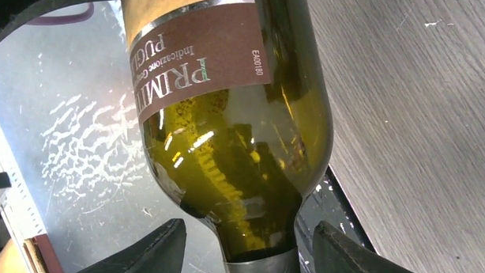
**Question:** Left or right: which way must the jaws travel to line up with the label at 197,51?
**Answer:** left

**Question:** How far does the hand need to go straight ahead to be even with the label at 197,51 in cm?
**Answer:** 1.5

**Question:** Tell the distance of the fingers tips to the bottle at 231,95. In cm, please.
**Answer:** 6.5

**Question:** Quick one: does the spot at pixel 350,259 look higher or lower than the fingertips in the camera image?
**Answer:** lower

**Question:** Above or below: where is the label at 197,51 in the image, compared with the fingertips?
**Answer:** above

